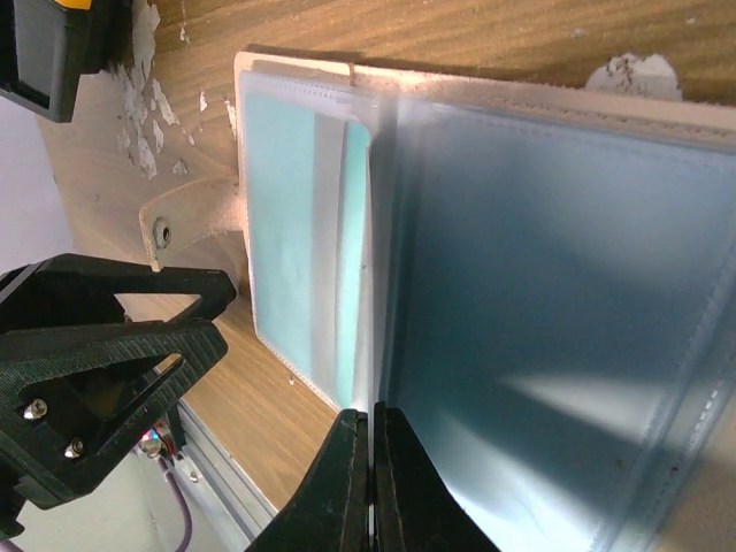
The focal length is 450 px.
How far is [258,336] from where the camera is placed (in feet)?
0.610

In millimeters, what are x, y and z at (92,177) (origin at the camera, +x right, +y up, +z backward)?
(-237, 86, -382)

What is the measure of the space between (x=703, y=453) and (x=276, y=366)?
0.511 ft

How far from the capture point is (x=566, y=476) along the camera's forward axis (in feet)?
0.295

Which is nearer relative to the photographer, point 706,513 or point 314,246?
point 706,513

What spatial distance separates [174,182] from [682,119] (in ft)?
0.724

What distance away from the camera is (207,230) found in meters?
0.157

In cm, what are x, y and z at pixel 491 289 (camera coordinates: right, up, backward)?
(2.4, -0.2, -8.9)

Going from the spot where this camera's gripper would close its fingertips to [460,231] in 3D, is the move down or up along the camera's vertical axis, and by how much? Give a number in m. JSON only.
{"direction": "up", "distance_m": 0.042}

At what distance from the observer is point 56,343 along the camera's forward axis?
14.6 centimetres

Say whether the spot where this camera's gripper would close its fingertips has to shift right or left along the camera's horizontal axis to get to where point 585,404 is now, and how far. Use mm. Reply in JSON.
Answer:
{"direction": "right", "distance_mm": 39}

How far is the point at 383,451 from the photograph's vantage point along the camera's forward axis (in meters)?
0.075

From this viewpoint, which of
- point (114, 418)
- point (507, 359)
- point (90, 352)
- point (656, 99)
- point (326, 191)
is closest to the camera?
point (656, 99)

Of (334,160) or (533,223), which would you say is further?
(334,160)

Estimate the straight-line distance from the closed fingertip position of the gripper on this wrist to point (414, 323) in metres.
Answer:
0.028

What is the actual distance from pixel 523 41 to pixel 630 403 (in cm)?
6.3

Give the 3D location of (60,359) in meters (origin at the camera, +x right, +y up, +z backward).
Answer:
(-0.100, -0.026, -0.144)

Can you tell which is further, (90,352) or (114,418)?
(114,418)

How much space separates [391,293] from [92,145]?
1.106 feet

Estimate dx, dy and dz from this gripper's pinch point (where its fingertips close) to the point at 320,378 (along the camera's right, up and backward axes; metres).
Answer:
(-0.017, -0.001, -0.054)

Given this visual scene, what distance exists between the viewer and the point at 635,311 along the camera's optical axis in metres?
0.070

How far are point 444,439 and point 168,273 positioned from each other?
0.138 metres

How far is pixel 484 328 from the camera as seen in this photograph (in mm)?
93

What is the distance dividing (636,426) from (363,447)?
0.152 ft

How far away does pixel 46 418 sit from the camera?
0.501 feet

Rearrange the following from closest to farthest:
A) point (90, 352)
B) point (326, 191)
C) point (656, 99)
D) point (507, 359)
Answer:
point (656, 99) → point (507, 359) → point (326, 191) → point (90, 352)

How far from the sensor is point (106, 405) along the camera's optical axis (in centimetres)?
19.2
